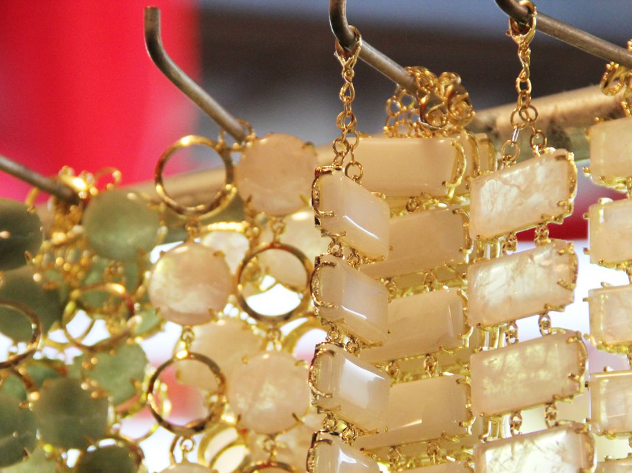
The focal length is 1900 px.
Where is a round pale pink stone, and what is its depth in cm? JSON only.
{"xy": [190, 283], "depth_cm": 40.4}
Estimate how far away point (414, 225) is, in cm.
37.2
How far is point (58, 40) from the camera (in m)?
0.512
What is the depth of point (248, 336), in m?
0.428
